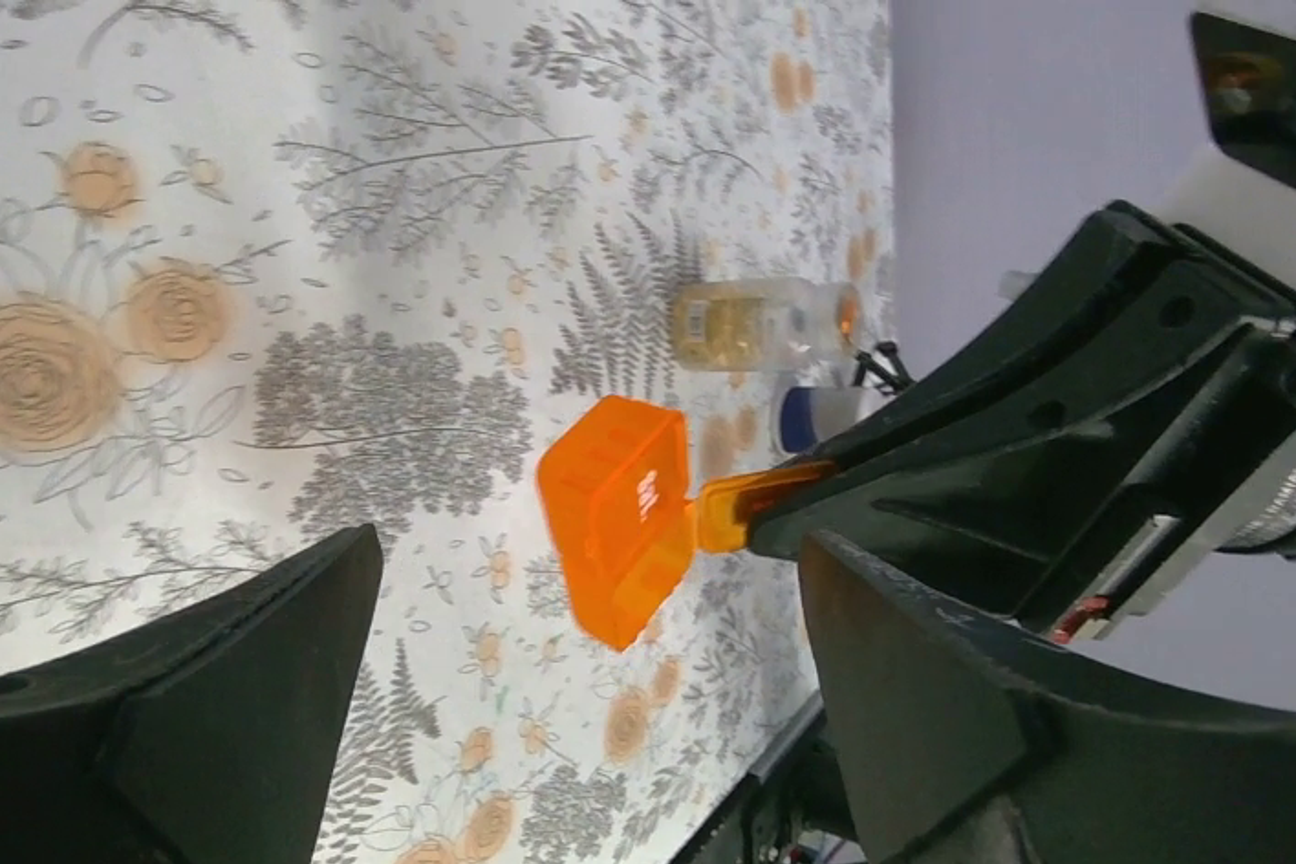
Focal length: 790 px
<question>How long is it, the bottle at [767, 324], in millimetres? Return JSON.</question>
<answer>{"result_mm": 97}</answer>
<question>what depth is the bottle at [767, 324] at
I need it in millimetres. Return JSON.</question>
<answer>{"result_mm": 410}</answer>
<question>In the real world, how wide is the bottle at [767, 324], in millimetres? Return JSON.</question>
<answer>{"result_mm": 49}</answer>
